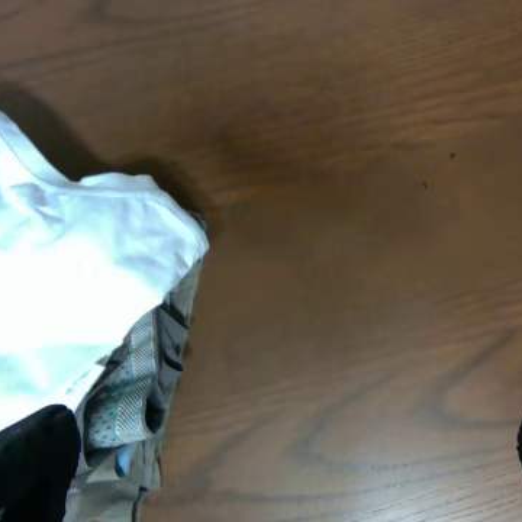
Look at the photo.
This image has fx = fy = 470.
Project the fingertip-to-white garment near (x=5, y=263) vector onto the approach axis: how long is it?
(A) 0.21 m
(B) 0.11 m
A
Is the gripper to the left of the white garment in the image?
(A) No
(B) Yes
A
